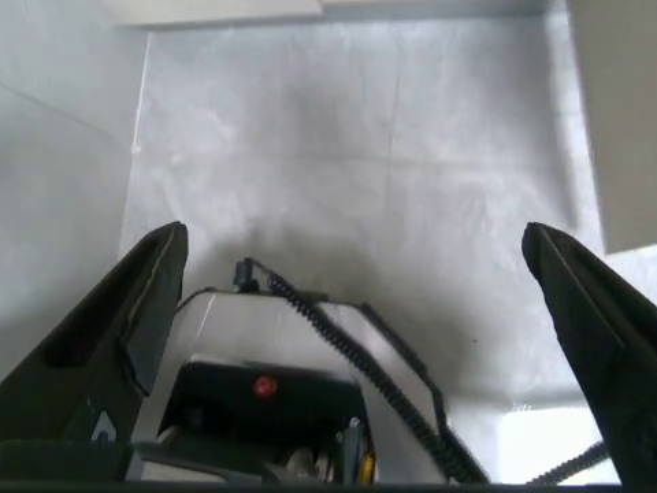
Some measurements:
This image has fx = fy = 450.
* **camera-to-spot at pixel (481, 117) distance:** 78 cm
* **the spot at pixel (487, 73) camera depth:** 78 cm
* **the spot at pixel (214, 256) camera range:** 89 cm
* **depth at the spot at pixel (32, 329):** 76 cm
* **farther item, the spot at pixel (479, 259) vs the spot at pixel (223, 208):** the spot at pixel (223, 208)
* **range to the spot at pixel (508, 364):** 73 cm
